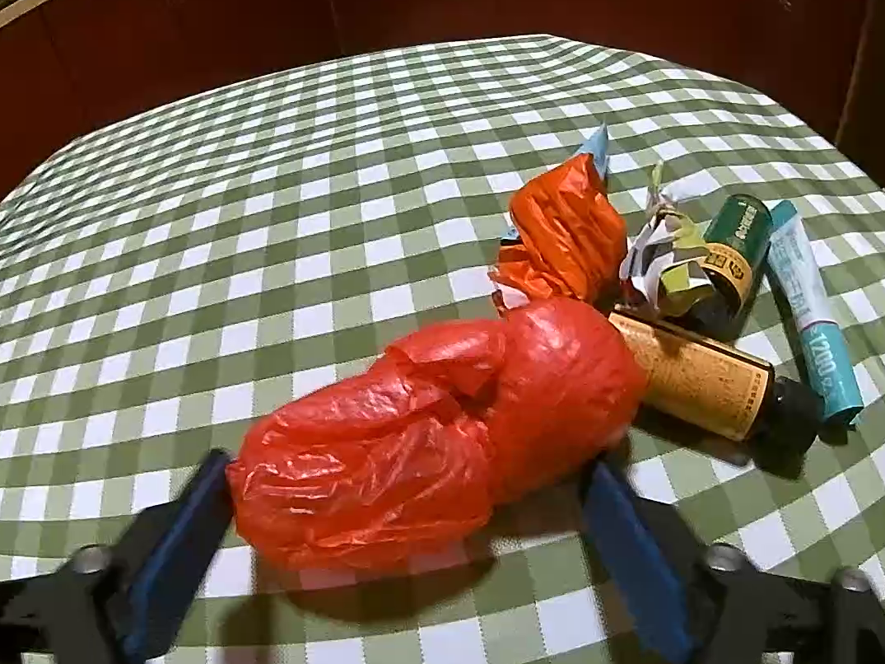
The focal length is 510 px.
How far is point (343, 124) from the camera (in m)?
0.310
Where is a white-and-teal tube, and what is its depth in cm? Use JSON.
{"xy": [790, 262], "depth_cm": 14.3}
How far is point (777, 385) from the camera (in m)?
0.112
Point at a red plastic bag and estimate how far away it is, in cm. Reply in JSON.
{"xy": [374, 469], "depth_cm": 10.0}
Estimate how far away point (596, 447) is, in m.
0.106
